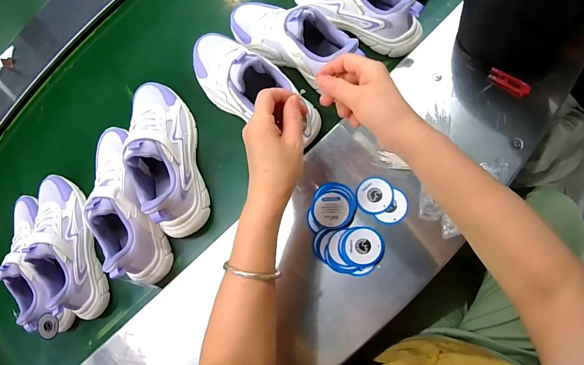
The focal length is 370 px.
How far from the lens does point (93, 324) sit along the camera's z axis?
52.6cm

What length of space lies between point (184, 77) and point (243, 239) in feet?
1.210

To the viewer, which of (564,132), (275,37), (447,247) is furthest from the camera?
(564,132)

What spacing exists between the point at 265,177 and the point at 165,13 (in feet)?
1.611

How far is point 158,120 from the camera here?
1.675 ft

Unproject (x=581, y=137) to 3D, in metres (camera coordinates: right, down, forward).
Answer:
(0.900, -0.105, 0.885)

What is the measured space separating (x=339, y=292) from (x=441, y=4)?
19.37 inches

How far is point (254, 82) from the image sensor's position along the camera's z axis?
48.9 cm

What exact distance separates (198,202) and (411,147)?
0.306 metres

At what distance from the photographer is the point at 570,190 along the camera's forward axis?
36.08 inches

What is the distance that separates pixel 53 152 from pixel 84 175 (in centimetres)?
11.5

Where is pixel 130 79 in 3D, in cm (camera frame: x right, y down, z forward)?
(-30.9, -18.7, 63.3)

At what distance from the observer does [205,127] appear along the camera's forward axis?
57.5 cm

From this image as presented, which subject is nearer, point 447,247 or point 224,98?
point 447,247

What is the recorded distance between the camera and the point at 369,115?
34.5 centimetres

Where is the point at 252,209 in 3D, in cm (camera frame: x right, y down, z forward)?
(-4.0, 2.8, 37.4)

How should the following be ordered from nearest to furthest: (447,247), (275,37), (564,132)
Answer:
(447,247) → (275,37) → (564,132)

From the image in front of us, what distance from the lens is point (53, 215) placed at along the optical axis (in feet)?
1.684

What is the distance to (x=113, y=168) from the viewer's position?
1.639ft

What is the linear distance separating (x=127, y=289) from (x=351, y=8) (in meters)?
0.554

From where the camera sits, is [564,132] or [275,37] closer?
[275,37]

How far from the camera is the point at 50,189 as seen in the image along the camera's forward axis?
54.9 cm
